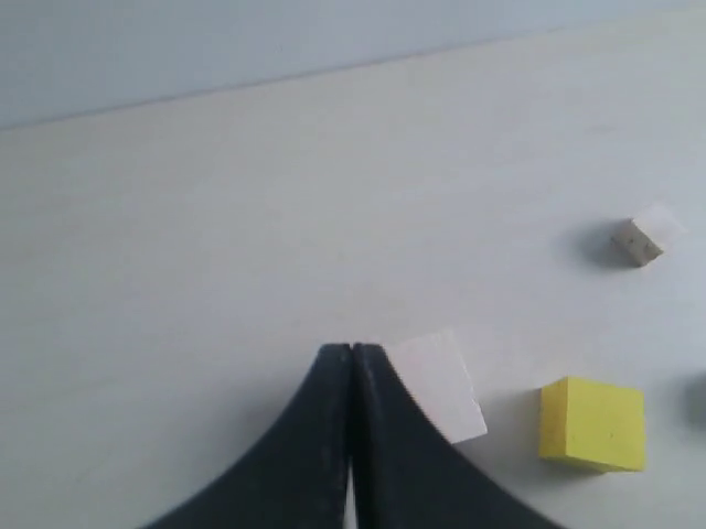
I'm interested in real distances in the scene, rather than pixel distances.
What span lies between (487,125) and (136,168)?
14.73 inches

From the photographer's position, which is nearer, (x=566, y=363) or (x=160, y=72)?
(x=566, y=363)

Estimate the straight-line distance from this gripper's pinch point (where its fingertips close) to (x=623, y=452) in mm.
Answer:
383

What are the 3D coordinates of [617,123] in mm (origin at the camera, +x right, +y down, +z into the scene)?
(294, -128, 604)

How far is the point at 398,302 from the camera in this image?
51.5 cm

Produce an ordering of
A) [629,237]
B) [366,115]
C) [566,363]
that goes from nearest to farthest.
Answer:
[566,363] → [629,237] → [366,115]

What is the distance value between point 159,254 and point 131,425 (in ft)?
0.512

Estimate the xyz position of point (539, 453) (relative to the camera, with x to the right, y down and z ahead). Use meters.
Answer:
(0.161, 0.182, 0.466)

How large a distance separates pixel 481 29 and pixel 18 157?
0.509m

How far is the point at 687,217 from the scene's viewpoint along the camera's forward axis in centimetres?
56.3

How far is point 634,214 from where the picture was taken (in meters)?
0.562

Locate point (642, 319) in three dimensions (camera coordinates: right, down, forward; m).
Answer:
(0.277, 0.075, 0.519)

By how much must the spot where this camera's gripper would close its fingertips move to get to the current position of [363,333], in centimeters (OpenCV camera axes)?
(1.1, 5.4, 38.2)

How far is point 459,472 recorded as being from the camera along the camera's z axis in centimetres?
7.1

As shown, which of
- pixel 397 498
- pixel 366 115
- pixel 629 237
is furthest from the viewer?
pixel 366 115

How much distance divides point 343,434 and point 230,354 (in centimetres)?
42.4

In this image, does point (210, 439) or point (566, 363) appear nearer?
point (210, 439)

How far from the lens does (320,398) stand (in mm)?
91

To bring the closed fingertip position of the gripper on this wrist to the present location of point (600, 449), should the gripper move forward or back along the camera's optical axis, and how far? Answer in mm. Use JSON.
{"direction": "forward", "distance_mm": 296}

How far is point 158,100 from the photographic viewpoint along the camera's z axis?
1.931ft

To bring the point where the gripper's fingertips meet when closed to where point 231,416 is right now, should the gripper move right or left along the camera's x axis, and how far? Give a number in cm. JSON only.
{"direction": "left", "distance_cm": 10.4}

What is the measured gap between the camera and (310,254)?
0.530 m

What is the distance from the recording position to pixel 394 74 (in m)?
0.617

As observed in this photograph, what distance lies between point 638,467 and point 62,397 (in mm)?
467

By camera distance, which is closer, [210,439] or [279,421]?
[279,421]

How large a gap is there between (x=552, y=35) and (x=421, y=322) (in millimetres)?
387

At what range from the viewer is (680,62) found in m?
0.640
